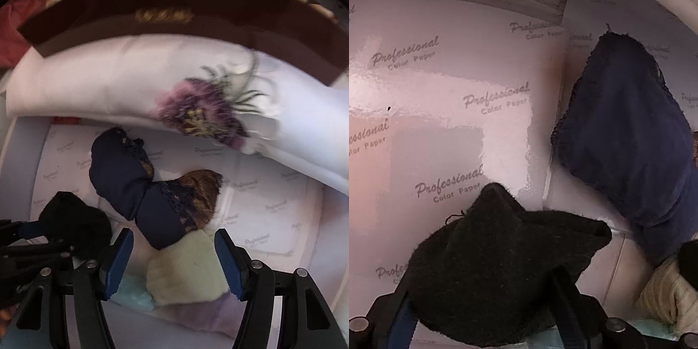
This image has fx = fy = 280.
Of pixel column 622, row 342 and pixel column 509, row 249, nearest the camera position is pixel column 622, row 342.
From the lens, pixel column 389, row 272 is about 13 centimetres away.
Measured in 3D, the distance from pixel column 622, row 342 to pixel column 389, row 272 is 12 centimetres.
